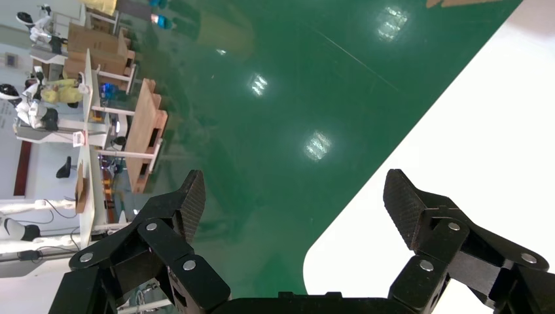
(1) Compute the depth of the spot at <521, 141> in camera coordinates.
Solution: 0.23 m
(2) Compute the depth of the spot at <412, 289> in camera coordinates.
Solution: 0.08 m
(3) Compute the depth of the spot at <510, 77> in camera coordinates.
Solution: 0.24 m
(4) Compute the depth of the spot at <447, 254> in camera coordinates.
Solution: 0.09 m
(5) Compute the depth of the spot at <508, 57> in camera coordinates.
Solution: 0.24 m
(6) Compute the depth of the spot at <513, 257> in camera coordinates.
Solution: 0.09 m
